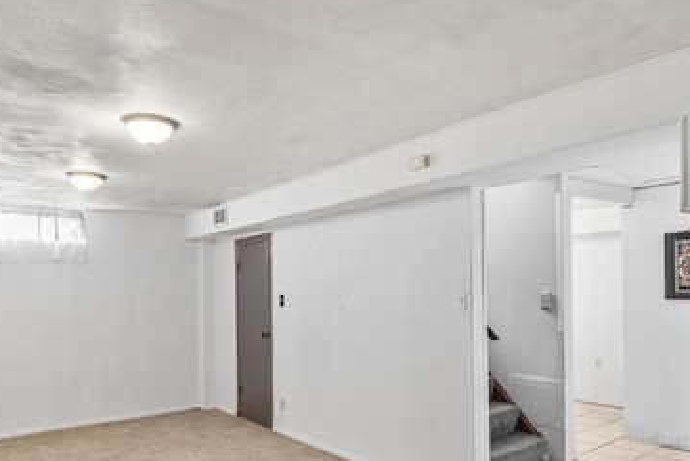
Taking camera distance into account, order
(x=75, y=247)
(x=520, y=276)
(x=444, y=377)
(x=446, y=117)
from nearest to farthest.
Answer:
(x=446, y=117) → (x=444, y=377) → (x=520, y=276) → (x=75, y=247)

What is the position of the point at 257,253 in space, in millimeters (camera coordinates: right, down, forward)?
(-973, 270, 5902)

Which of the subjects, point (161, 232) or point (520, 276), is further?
point (161, 232)

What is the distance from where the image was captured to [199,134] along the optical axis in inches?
132

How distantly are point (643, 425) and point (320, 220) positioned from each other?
344 centimetres

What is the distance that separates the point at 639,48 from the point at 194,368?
5.64m

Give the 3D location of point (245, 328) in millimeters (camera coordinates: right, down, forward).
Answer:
(-1137, 1116, 6031)

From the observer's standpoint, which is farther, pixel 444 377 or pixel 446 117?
pixel 444 377

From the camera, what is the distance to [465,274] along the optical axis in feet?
12.2

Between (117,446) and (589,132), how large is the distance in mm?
4567

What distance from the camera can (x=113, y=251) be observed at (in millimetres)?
6018

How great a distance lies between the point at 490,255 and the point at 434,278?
124cm

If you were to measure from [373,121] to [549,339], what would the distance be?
246 centimetres

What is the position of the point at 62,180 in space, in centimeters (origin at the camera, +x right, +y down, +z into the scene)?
(-239, -40, 452)

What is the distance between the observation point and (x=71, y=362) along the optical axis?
5571 millimetres

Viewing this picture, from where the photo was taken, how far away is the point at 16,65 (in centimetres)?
229

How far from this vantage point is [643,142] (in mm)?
2816

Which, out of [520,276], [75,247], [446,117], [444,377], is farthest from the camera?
[75,247]

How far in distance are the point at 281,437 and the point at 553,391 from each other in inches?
99.1

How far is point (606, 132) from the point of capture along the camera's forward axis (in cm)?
264

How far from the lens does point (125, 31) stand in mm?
2037

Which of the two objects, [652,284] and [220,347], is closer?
[652,284]

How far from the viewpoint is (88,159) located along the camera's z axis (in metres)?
3.85
